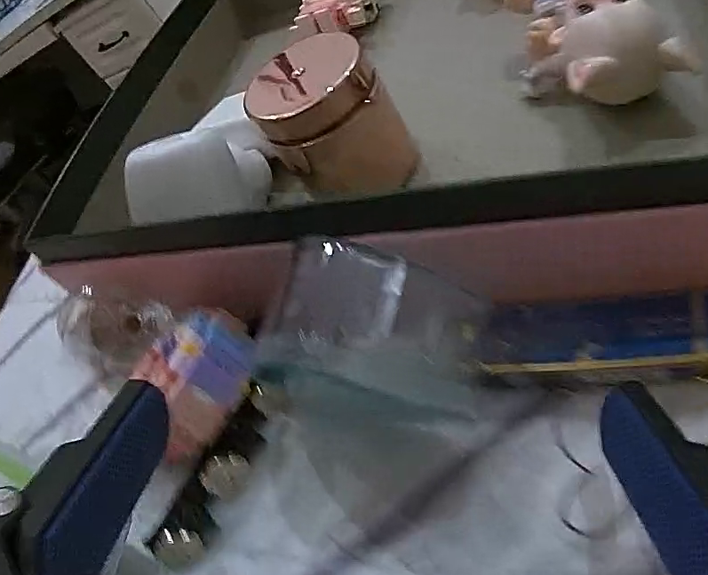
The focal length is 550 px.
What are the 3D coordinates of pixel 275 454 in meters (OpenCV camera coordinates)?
(-0.025, 0.052, 0.165)

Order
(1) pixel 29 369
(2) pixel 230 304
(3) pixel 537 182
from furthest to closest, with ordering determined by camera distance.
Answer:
(1) pixel 29 369 → (2) pixel 230 304 → (3) pixel 537 182

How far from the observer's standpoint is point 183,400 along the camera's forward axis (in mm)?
149

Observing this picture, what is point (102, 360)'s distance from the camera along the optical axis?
0.206m

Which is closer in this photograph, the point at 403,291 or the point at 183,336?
the point at 403,291

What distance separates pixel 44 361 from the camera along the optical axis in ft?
0.798

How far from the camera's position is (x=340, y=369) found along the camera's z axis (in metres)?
0.109

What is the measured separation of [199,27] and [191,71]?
3.2 cm

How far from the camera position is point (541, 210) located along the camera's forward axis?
0.111 m

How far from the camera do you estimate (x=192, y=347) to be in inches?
6.04

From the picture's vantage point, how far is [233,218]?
0.142m

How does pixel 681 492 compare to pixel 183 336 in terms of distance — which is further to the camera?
pixel 183 336

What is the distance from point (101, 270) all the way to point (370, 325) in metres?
0.126

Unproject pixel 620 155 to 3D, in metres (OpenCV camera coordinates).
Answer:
(0.087, -0.042, 0.161)

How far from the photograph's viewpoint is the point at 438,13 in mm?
249

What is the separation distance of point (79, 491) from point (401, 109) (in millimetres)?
190

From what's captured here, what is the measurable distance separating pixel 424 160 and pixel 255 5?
0.205m

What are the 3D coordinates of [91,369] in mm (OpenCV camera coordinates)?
(-117, 38, 224)

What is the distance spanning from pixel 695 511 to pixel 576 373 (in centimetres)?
6.4

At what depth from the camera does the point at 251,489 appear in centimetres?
16.2

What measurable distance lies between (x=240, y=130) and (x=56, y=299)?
14.8 centimetres

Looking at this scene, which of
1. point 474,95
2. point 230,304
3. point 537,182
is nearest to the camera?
point 537,182
